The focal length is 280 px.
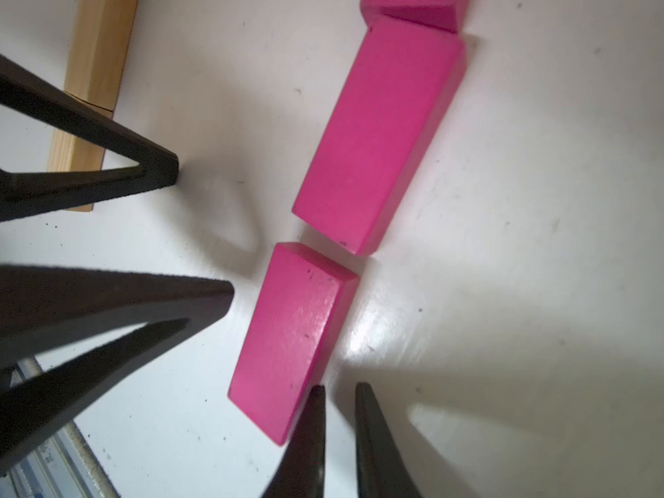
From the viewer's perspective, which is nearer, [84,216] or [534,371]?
[534,371]

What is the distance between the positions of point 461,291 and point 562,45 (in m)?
0.07

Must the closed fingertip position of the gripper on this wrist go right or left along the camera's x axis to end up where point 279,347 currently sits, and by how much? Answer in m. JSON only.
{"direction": "left", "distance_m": 0.020}

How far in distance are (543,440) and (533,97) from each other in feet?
0.29

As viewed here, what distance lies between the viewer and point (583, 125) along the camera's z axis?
0.07 metres

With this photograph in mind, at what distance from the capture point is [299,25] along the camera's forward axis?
10.3cm

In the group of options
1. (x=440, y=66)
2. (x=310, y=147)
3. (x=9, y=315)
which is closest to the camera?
(x=9, y=315)

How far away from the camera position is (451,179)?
85 millimetres

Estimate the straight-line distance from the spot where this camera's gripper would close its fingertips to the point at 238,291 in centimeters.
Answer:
6.0

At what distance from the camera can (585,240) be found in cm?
7.2

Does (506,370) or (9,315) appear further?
(506,370)

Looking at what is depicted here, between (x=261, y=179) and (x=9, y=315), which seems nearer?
(x=9, y=315)

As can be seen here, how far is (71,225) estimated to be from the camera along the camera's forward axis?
0.588 ft

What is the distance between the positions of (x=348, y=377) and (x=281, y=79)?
10.8cm

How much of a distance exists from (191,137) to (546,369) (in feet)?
0.53

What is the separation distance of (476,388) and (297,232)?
0.08 metres

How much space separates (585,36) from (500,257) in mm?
58

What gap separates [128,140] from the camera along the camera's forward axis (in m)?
0.11

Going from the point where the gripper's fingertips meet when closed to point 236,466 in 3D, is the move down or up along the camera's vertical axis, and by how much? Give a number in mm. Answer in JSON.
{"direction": "down", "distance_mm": 41}

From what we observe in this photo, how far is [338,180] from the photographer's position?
0.09 meters

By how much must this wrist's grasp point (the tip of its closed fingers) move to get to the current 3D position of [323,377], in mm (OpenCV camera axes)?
(-5, -3, 12)

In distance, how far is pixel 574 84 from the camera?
2.83 inches

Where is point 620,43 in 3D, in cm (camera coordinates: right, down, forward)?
(7.2, -4.8, 6.8)

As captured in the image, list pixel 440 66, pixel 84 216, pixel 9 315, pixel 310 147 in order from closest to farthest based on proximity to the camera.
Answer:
pixel 9 315 → pixel 440 66 → pixel 310 147 → pixel 84 216

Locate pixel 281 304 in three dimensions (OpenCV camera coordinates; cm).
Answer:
(-1.7, 1.8, 9.6)

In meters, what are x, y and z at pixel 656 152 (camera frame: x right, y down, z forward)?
(0.078, -0.022, 0.066)

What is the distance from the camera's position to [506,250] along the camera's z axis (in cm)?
8.0
